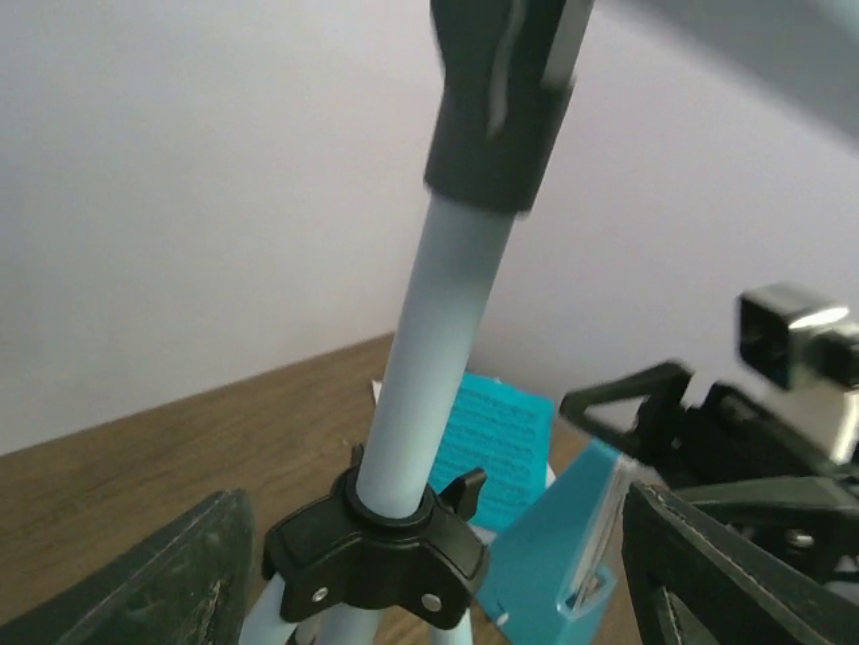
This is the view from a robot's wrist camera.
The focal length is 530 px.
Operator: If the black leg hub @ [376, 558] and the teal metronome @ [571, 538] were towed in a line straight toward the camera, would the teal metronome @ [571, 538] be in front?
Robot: no
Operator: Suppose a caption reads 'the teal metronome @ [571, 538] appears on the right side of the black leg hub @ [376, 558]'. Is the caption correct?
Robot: yes
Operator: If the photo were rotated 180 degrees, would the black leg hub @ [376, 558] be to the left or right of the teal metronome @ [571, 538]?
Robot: right
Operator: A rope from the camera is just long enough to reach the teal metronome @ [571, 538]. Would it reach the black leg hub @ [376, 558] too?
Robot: yes
